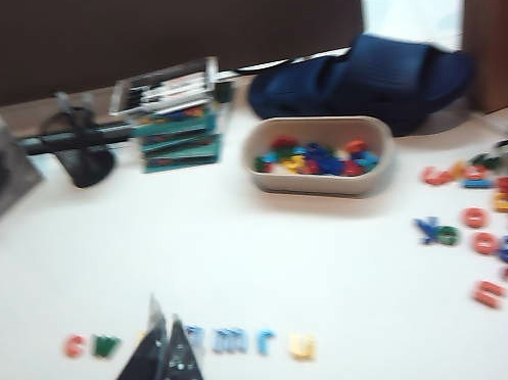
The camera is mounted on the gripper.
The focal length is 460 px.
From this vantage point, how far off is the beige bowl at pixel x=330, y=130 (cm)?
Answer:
63.4
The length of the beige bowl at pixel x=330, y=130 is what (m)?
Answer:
0.189
